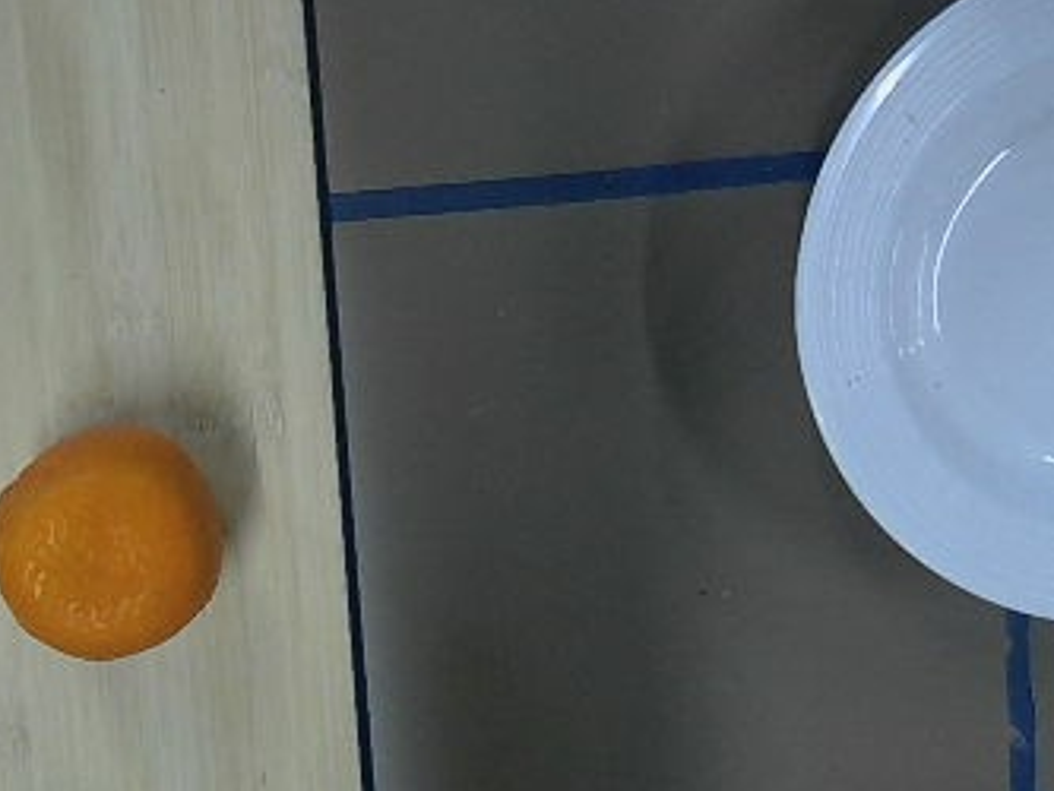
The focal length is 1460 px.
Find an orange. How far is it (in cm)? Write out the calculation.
Location: (102, 536)
Edge pixels: (3, 596), (209, 493)
Size in pixels = √((209 - 3)² + (596 - 493)²) = 230 px
Actual size ≈ 7.0 cm
Distance from the camera = focal length · actual size / size in pixels = 1460 · 7.0 / 230 = 44.4 cm
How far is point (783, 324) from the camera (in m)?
0.512
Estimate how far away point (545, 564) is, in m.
0.520
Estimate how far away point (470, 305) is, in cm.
50.7
